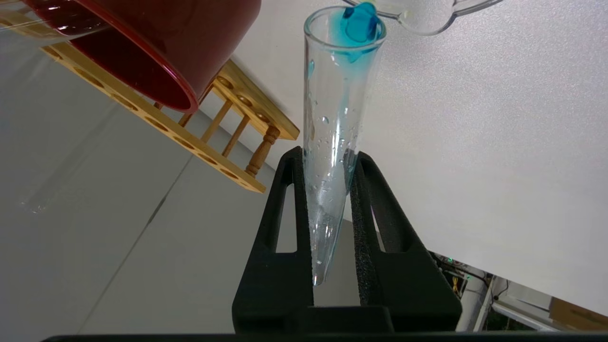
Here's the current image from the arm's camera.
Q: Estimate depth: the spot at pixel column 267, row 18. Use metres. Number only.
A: 0.208
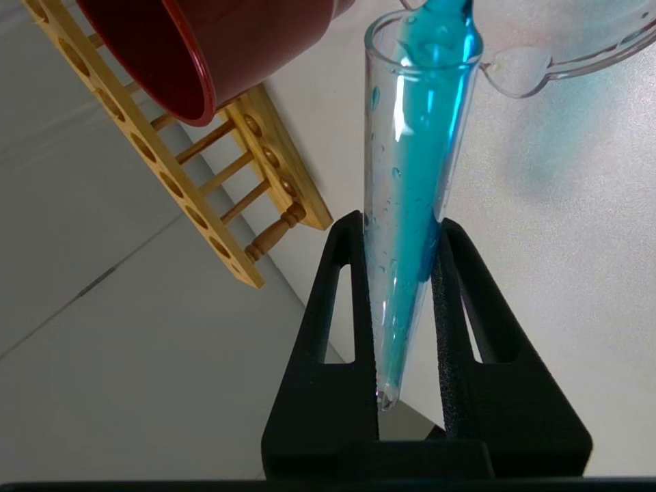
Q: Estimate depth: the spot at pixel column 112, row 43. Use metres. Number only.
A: 0.185
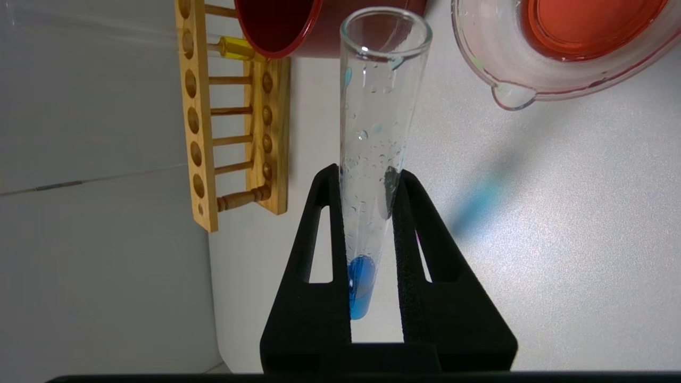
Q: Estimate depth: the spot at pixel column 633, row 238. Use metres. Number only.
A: 0.157
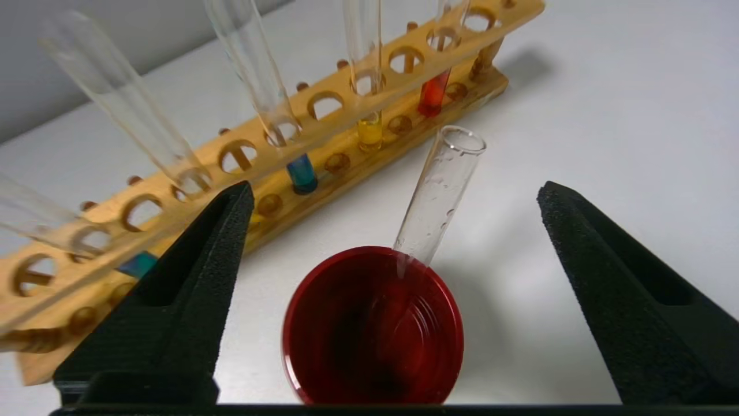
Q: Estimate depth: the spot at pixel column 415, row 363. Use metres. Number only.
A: 0.205
